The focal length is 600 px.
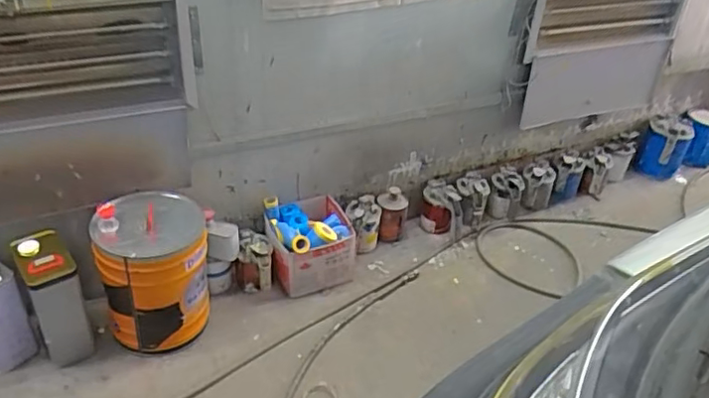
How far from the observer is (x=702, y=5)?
2083mm

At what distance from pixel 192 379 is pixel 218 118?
0.640 meters

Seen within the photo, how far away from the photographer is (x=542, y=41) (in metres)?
1.818

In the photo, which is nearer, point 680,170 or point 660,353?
point 660,353

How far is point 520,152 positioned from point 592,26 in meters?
0.460

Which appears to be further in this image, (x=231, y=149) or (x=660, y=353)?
(x=231, y=149)

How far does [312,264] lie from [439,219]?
502mm

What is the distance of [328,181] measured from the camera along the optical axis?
1.799 metres

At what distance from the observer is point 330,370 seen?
1485 millimetres

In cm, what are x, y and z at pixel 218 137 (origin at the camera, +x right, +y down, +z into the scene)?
(-34.7, -15.8, 153.0)

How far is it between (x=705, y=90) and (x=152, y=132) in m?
2.127

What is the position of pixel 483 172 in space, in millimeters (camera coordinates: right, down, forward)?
(444, -92, 2081)

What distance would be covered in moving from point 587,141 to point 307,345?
4.447ft

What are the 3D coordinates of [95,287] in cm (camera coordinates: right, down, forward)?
(-69.9, 23.9, 160.6)

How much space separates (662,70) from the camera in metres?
2.142

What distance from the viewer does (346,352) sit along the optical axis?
60.40 inches

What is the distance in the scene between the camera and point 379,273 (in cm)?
180.0

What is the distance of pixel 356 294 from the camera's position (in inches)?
68.39

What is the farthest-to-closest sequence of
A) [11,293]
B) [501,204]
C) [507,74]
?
1. [501,204]
2. [507,74]
3. [11,293]

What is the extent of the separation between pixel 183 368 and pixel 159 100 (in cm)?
66.4

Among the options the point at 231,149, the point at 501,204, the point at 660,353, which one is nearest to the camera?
the point at 660,353

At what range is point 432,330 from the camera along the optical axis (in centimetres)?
162.8

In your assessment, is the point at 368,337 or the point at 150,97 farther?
the point at 368,337
